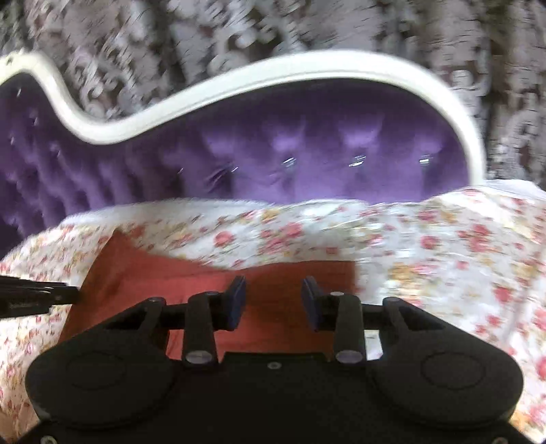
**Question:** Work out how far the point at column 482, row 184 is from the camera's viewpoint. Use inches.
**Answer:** 12.0

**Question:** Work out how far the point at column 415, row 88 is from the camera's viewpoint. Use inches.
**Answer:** 10.6

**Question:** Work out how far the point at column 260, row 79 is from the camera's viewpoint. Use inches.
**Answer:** 12.3

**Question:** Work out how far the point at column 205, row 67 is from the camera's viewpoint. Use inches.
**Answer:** 13.1

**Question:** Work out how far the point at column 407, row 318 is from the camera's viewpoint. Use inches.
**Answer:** 3.0

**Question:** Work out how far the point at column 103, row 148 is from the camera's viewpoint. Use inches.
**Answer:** 16.7

